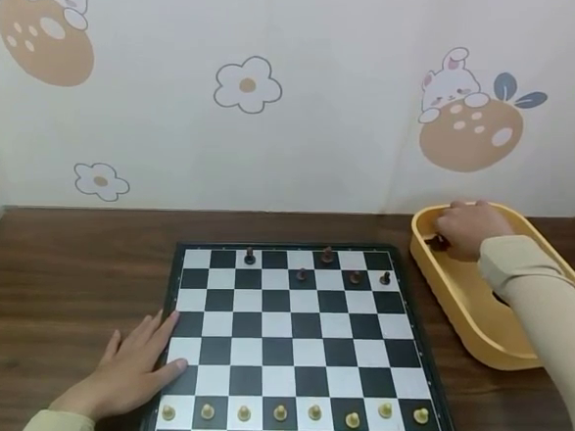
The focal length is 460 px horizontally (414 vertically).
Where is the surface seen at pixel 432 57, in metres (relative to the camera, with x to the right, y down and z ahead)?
(0.177, -0.215, 0.554)

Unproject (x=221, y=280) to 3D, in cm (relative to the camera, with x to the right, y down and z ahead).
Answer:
(-8.7, 9.5, 61.0)

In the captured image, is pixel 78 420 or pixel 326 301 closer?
pixel 78 420

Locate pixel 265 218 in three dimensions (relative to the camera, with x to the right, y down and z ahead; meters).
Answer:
(-0.036, 0.005, 0.715)

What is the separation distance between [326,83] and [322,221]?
0.251 metres

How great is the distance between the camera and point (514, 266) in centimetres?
47.8

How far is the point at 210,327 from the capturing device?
56.1cm

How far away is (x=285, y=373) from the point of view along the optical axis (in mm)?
528

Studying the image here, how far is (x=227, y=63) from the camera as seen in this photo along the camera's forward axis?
1.771 ft

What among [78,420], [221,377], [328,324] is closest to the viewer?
[78,420]

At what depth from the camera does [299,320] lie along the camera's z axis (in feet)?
1.890

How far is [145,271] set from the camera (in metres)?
0.623

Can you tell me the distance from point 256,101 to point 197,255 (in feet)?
0.814

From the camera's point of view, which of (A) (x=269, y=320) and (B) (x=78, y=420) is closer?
(B) (x=78, y=420)

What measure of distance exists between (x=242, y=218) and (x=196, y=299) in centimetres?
17.1

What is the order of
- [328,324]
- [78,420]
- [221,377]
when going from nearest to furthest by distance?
[78,420]
[221,377]
[328,324]

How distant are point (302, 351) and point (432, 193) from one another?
34.2 centimetres

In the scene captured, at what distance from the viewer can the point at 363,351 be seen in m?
0.551

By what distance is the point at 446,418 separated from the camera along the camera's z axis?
50.6 cm

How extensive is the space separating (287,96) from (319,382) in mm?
376

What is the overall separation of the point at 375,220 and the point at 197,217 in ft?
0.924

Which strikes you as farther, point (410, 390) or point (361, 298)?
point (361, 298)

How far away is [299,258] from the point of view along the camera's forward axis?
2.106ft
